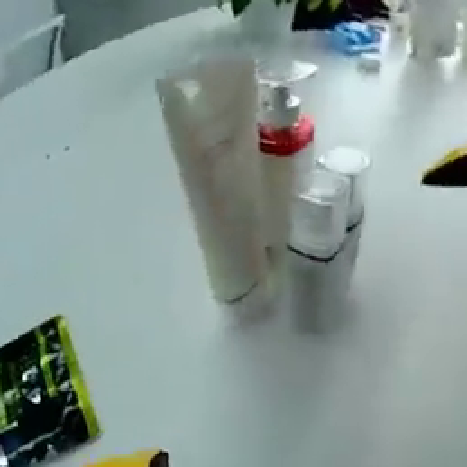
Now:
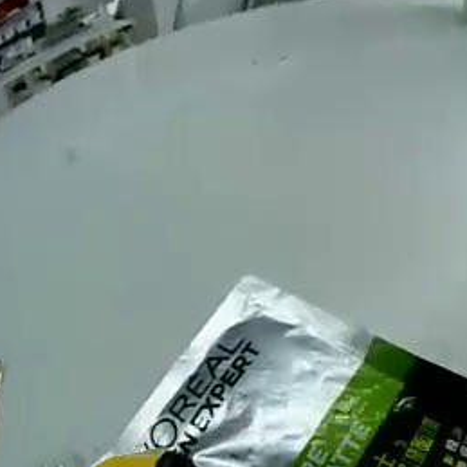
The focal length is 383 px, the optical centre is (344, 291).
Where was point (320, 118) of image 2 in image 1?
[88, 217]
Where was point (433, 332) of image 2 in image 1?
[151, 371]
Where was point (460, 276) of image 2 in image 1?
[167, 331]
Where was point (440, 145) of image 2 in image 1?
[167, 222]
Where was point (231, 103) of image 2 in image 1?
[31, 212]
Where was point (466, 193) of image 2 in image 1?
[177, 263]
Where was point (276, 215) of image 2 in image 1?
[66, 313]
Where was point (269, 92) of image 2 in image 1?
[56, 194]
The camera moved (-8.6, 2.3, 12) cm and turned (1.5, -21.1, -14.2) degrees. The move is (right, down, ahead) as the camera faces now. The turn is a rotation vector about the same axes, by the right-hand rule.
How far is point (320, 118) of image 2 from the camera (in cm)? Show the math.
Match in image 1: (88, 217)
Lens distortion: too large to triangulate
Depth by eye ≈ 28.0 cm
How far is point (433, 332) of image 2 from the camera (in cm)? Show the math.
Match in image 1: (151, 371)
Lens distortion: too large to triangulate
Depth by eye ≈ 15.0 cm
